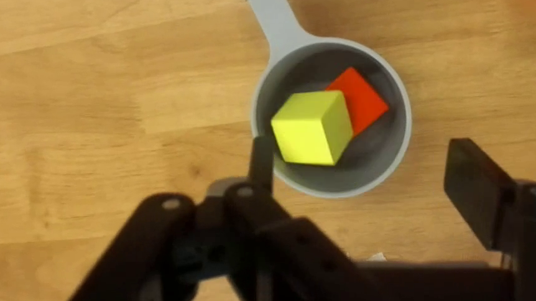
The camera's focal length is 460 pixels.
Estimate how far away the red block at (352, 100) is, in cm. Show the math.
Physical span ~ 3.3 cm
Edges: (335, 79), (372, 123)
Span in the image = sqrt((372 - 335)**2 + (123 - 79)**2) = 57 px
Distance = focal length * physical span / span in the image = 460 * 3.3 / 57 = 26.6 cm
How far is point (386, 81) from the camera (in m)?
0.264
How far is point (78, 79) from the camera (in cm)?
34.4
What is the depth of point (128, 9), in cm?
32.6
